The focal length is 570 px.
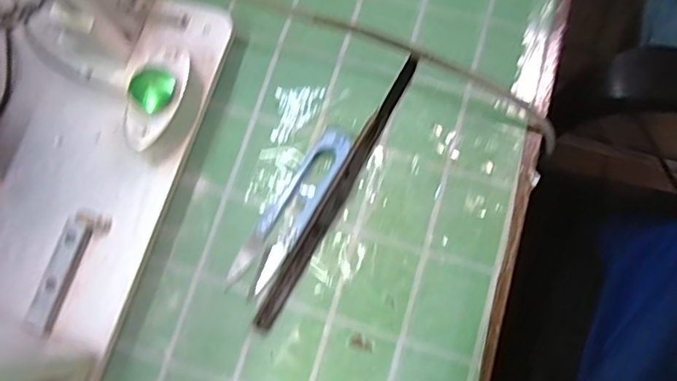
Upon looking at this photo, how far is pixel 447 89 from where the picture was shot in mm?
331

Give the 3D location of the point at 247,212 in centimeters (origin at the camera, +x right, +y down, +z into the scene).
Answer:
(-5.1, 1.2, 31.9)

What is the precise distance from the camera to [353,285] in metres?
0.306

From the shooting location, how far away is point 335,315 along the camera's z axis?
0.992ft

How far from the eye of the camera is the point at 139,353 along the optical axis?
12.07 inches

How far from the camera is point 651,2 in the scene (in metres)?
0.598

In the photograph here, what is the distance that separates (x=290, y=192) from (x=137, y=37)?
12.6 centimetres

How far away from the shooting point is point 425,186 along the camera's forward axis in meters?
0.317

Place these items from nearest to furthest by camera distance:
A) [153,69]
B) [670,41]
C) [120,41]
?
[153,69]
[120,41]
[670,41]

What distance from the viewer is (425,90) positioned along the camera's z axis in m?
0.332

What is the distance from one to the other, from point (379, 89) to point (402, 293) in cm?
11.9

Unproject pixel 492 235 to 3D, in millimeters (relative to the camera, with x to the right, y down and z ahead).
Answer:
(84, 24, 310)

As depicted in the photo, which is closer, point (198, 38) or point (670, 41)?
point (198, 38)

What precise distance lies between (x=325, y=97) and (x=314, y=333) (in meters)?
0.135

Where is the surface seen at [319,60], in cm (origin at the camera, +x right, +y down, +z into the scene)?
(-1.2, -7.8, 34.2)

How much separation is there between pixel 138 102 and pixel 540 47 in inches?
8.99

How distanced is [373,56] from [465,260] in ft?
0.427

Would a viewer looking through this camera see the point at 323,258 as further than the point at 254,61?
No

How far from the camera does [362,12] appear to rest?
1.164ft

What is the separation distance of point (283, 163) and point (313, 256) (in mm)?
56

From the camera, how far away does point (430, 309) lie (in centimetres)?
30.2

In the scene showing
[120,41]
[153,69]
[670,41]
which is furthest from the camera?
[670,41]
